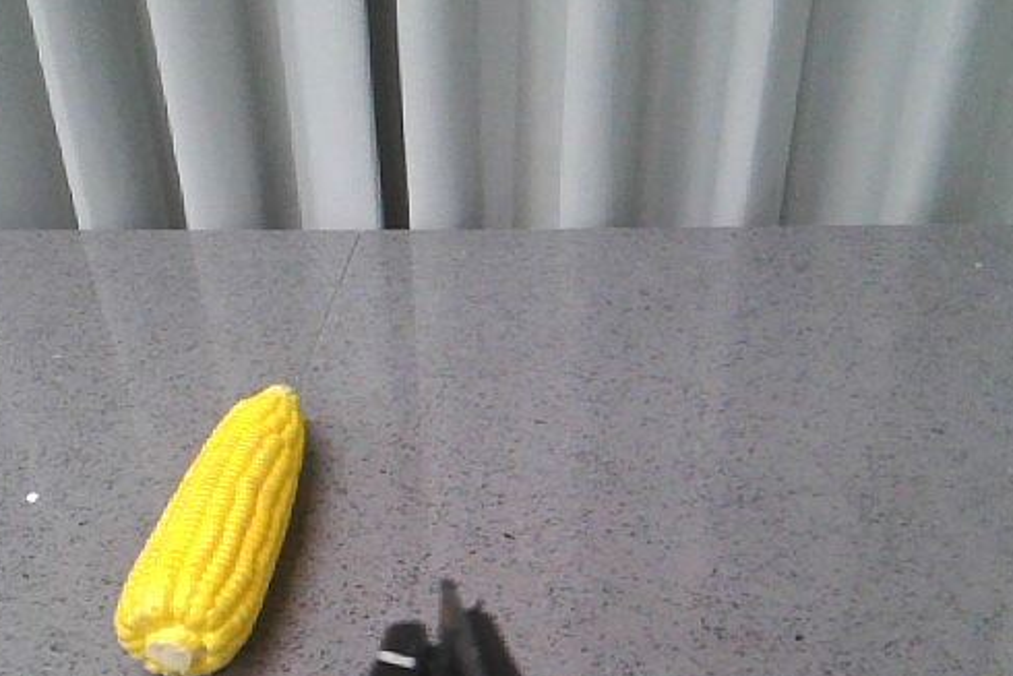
**Question:** Find the depth of the corn at column 195, row 588.
(1) 8.8 centimeters
(2) 37.0 centimeters
(3) 18.0 centimeters
**Answer:** 2

**Question:** Planning a pinch grasp on the corn at column 195, row 588: how wide is it?
(1) 8.2 centimeters
(2) 4.8 centimeters
(3) 13.9 centimeters
(4) 2.8 centimeters
**Answer:** 2

